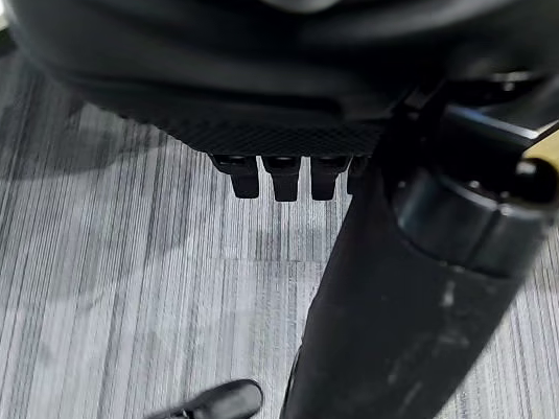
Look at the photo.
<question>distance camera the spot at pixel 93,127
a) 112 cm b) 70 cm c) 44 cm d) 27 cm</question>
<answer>b)</answer>
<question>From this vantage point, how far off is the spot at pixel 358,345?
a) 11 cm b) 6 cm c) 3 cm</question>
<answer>b)</answer>
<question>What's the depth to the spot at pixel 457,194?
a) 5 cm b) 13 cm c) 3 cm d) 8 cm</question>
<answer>a)</answer>
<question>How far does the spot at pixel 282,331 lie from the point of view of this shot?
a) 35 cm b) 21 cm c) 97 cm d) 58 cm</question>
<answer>d)</answer>
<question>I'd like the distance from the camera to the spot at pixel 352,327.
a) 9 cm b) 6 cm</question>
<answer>b)</answer>
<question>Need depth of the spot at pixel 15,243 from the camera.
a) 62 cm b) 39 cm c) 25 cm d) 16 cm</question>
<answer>a)</answer>
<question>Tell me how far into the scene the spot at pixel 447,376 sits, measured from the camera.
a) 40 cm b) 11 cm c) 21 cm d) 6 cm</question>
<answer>d)</answer>
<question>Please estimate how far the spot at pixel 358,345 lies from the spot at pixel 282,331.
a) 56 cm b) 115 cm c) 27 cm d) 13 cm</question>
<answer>a)</answer>
